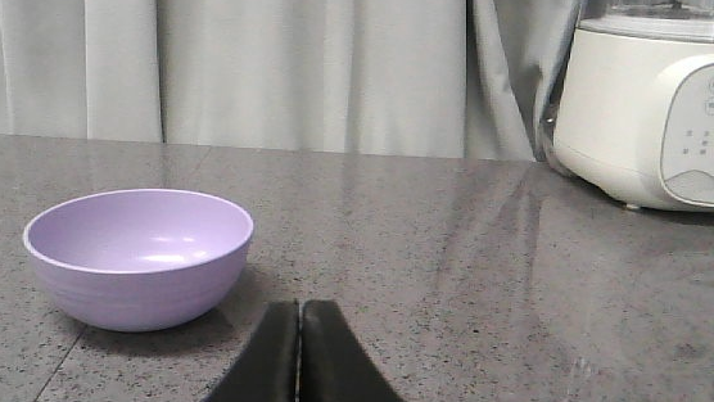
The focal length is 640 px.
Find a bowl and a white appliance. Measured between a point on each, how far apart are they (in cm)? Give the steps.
Bowl: pixel (138, 257), depth ≈ 43.8 cm
White appliance: pixel (644, 113), depth ≈ 58.7 cm
Gap in the image plane ≈ 44.1 cm
Depth gap = 58.7 - 43.8 = 14.9 cm
Total distance = √(gap in the image plane² + depth gap²) = √(44.1² + 14.9²) = 46.5 cm
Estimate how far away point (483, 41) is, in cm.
76.5
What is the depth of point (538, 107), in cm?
80.2
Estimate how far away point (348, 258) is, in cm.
49.9
